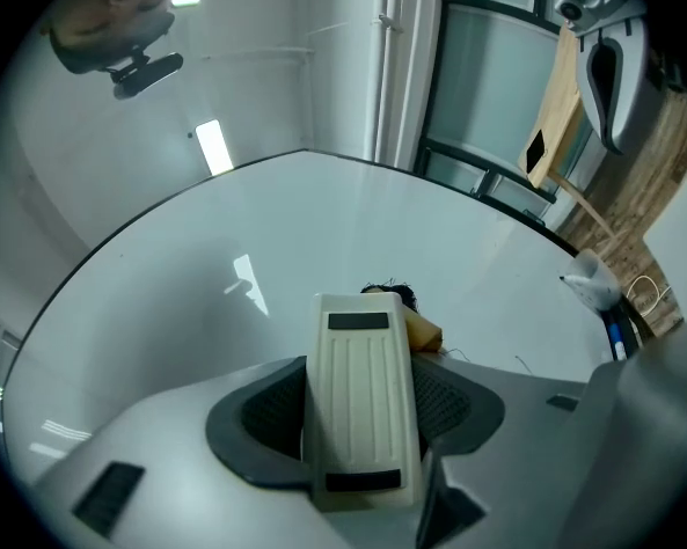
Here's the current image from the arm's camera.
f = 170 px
How far back from the lens is the whiteboard at (270, 247)?

182 millimeters.

Say the depth of the eraser at (363, 386).

71 millimeters.

Where along the depth axis is the point at (299, 394), counting from the camera?

71 millimeters.

Quick one: depth of the point at (436, 154)?

1751 millimeters.

What's the distance to the point at (214, 169) from the camera position?

1090 millimeters.

I want to know how far the point at (439, 293) is from the camera.

150 millimeters.

